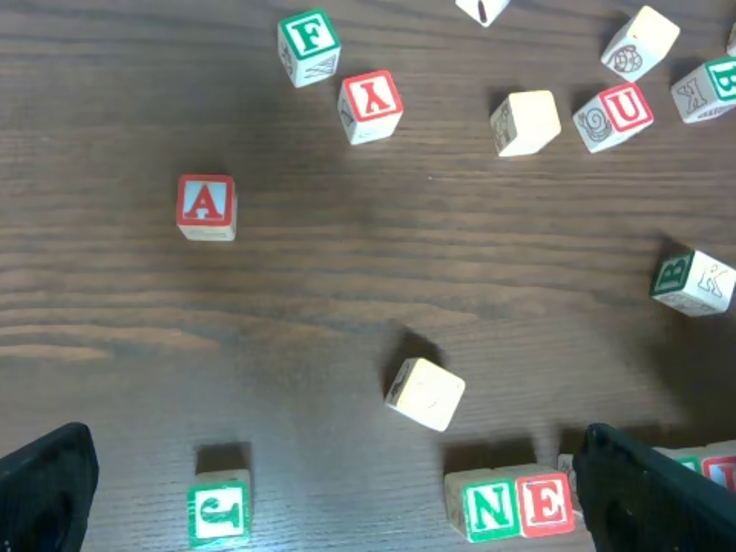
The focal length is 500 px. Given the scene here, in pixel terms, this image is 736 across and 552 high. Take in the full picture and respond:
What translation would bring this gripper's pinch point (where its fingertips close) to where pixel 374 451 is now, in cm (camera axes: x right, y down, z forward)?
(1.2, 6.9, 19.7)

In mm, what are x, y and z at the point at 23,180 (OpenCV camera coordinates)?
(-208, -58, 284)

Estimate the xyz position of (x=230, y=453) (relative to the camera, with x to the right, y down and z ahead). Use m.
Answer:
(-0.078, 0.100, 0.276)

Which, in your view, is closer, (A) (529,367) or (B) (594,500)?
(B) (594,500)

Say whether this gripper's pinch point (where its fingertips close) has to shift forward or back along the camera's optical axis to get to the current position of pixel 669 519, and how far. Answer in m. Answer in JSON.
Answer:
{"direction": "back", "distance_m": 0.025}

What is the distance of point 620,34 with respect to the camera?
0.357 metres

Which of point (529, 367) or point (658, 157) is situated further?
point (658, 157)

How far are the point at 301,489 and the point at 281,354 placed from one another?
77 millimetres

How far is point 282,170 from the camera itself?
1.033ft

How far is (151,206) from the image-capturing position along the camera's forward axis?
29.5 cm

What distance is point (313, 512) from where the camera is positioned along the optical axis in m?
0.278

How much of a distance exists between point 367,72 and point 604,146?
0.169 metres

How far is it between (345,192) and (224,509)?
0.195m

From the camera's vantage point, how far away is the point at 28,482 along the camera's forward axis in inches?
2.84

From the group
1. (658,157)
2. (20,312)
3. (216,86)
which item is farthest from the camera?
(658,157)

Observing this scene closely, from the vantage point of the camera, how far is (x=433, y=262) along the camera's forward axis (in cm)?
32.1

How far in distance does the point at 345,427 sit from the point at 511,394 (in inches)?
4.12

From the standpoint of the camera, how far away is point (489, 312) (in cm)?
32.2

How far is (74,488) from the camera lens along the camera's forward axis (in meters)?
0.085

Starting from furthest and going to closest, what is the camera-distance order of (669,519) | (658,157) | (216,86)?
1. (658,157)
2. (216,86)
3. (669,519)

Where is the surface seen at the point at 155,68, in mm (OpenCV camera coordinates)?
(-138, -135, 313)

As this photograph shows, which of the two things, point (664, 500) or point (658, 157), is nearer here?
point (664, 500)

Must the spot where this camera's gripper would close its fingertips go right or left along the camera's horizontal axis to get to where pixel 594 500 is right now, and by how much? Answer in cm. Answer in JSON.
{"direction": "right", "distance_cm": 4.7}

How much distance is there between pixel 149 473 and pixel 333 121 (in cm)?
24.1

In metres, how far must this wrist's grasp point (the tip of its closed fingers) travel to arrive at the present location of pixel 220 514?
0.182

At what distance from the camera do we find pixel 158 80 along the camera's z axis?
1.023 ft

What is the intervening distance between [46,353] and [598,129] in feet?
1.218
